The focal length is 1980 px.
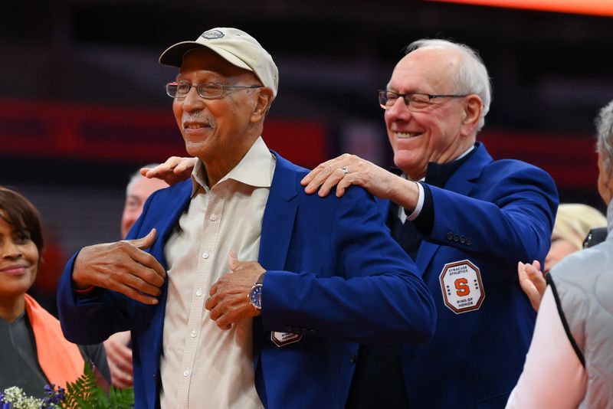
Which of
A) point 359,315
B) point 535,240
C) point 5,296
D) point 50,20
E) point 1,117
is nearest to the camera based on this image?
point 359,315

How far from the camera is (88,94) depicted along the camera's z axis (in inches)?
963

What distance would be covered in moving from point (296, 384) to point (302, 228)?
451mm

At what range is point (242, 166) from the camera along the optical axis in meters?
5.15

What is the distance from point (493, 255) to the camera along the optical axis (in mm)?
5590

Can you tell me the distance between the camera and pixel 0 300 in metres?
7.06

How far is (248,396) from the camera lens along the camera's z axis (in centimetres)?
477

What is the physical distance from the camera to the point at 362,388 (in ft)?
19.0

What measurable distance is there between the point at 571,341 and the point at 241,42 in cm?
156

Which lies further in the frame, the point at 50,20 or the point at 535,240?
the point at 50,20

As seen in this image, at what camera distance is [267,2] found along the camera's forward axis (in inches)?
1072

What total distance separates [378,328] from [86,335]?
99 cm

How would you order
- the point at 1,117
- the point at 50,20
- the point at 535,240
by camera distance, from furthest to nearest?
the point at 50,20 → the point at 1,117 → the point at 535,240

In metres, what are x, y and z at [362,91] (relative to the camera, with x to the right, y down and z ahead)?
(0.78, -1.59, 27.87)

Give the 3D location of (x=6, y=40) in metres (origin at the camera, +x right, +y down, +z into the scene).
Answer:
(-3.93, -2.16, 25.94)

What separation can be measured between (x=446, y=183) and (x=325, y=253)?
1500 mm

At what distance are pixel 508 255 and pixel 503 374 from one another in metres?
0.37

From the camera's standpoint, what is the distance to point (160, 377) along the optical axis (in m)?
5.00

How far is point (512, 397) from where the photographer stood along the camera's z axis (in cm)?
408

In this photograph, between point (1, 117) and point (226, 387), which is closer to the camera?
point (226, 387)

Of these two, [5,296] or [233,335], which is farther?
[5,296]

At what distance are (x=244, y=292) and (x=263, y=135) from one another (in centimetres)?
1610

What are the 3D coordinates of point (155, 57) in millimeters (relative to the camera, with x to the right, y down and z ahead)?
(-2191, -2135, 28781)
